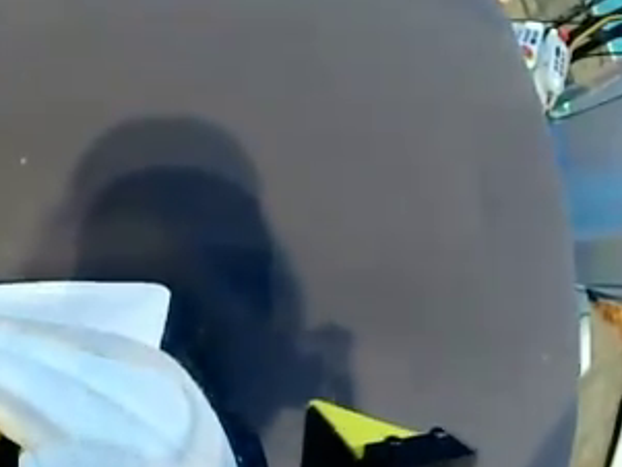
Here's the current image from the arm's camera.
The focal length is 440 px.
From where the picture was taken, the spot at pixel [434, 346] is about 18.0 cm away.
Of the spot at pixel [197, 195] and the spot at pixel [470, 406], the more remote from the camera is the spot at pixel [470, 406].
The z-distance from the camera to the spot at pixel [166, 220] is 14.6 cm.
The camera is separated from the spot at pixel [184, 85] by 15.2 cm.
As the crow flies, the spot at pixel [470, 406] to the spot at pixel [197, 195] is 15.5 cm.
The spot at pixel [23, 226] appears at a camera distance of 12.9 cm.
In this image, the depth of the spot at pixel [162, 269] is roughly 14.5 cm.
